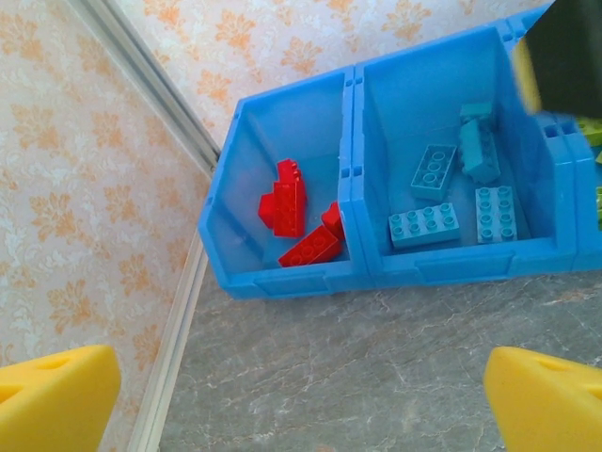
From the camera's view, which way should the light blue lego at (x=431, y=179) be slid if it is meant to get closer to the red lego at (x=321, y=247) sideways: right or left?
left
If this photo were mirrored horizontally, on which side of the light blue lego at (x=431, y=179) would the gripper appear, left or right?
right
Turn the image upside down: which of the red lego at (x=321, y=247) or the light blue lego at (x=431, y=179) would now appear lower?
the light blue lego
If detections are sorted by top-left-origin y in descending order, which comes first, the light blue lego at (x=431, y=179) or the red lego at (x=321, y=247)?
the red lego
